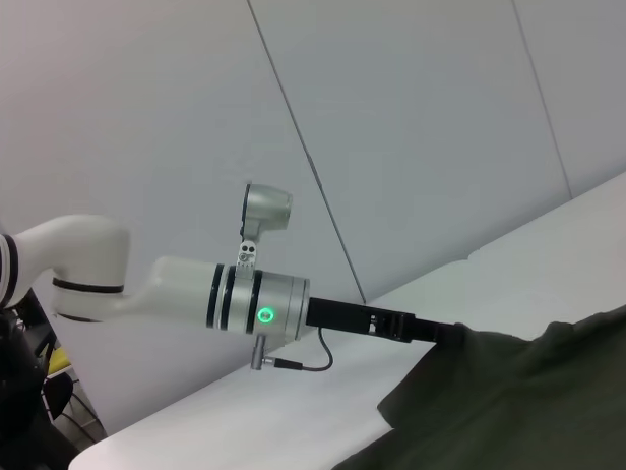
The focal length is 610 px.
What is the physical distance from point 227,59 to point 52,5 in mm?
219

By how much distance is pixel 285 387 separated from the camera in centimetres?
74.5

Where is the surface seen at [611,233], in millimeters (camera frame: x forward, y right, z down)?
(785, 380, -2)

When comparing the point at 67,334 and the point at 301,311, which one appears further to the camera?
the point at 67,334

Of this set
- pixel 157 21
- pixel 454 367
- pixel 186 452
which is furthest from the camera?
pixel 157 21

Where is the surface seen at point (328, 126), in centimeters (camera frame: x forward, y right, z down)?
(88.7, 2.3, -15.6)

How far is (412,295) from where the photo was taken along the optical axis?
864 millimetres

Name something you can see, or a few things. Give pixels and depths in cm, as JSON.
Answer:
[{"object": "sleeve", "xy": [500, 397], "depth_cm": 50.2}, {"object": "grey panelled wall", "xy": [397, 111], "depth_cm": 91.1}]

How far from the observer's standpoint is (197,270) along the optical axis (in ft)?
1.86

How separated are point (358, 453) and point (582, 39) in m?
0.78

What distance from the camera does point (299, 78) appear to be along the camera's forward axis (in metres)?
0.86

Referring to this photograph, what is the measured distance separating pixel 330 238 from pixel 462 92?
0.30 metres

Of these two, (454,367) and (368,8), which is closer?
(454,367)

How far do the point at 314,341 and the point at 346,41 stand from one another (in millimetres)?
424

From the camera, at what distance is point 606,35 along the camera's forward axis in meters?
0.99

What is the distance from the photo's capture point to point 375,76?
2.932 ft

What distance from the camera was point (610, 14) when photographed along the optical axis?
38.64 inches

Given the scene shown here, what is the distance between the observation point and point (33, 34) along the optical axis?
2.510ft
